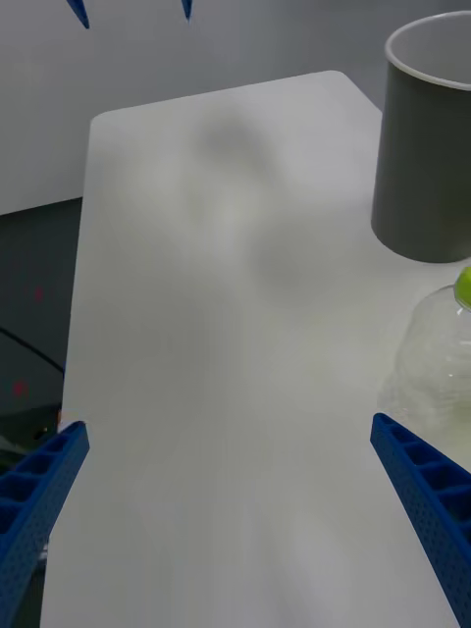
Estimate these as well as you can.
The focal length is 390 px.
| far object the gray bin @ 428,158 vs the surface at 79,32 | the surface at 79,32 |
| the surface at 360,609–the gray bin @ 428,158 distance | 1.4 ft |
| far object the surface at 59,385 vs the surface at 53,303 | the surface at 53,303 |
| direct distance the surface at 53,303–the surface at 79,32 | 3.4 ft |
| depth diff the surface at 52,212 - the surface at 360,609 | 5.4 ft |
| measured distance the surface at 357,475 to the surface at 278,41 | 6.0 ft |
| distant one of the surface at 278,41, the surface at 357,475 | the surface at 278,41 |
